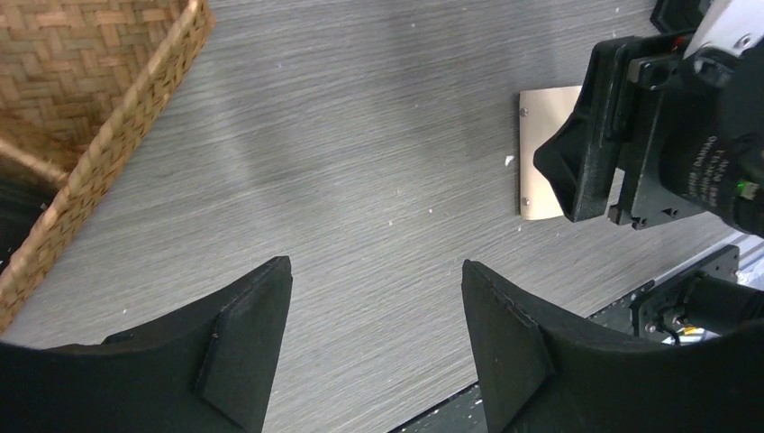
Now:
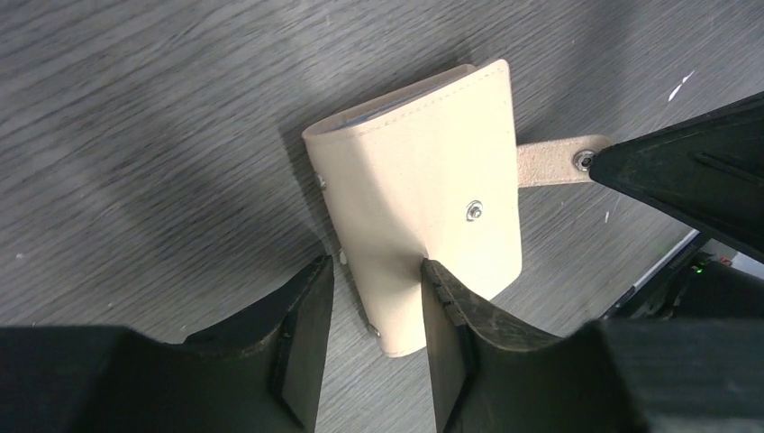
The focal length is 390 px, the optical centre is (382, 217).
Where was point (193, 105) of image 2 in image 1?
[478, 71]
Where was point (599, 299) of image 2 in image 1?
[629, 275]
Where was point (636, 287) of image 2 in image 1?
[656, 281]
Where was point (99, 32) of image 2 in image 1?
[464, 39]
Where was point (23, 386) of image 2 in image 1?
on the gripper
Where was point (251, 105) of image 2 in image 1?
[494, 78]
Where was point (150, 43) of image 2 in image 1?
[474, 47]
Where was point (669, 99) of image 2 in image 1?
hidden
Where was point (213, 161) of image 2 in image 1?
[477, 95]
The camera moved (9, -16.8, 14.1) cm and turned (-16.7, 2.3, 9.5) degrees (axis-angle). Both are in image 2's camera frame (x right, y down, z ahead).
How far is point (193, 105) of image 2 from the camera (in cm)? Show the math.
Same point in image 1: (478, 71)
Lens distortion: small
With the camera's turn undone = (478, 71) rotated by (16.7, -2.3, -9.5) degrees = (437, -93)
Shift in x = 437 - 193 = 244 px
Pixels from centre = 437 - 382 = 55 px
Depth = (focal length · move right - pixels from centre · move ahead) / shift = (390 · 9 - 55 · 14.1) / 244 = (3510 - 775.5) / 244 = 2734.5 / 244 = 11.2 cm
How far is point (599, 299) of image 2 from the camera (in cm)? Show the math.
Same point in image 1: (629, 275)
Lens distortion: small
With the camera's turn undone = (629, 275) rotated by (16.7, -2.3, -9.5) degrees = (608, 121)
Shift in y = 121 - 299 = -178 px
Pixels from centre = 121 - 217 = -96 px
Depth = (focal length · move down - pixels from centre · move ahead) / shift = (390 · (-16.8) - (-96) · 14.1) / (-178) = (-6552 - (-1353.6)) / (-178) = -5198.4 / (-178) = 29.2 cm
